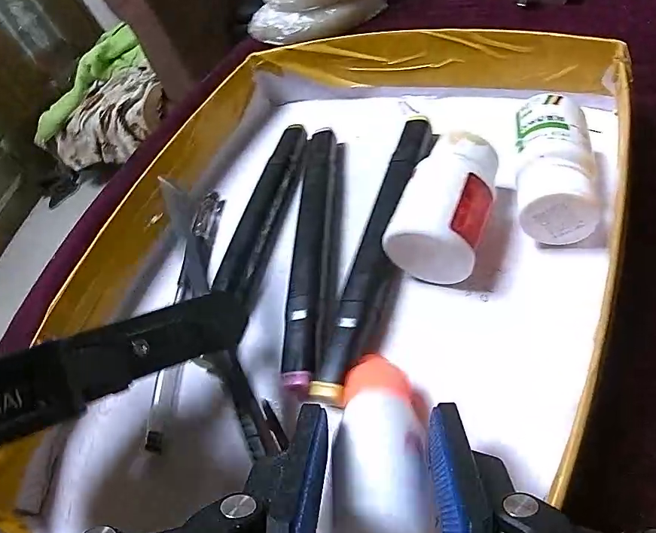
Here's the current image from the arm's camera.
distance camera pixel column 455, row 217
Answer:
Approx. 5.9 in.
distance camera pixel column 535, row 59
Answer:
Approx. 7.6 in.
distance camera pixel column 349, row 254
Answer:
Approx. 7.7 in.
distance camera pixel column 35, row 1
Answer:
Approx. 86.0 in.
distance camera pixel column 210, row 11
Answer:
Approx. 47.5 in.
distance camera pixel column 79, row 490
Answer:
Approx. 7.2 in.
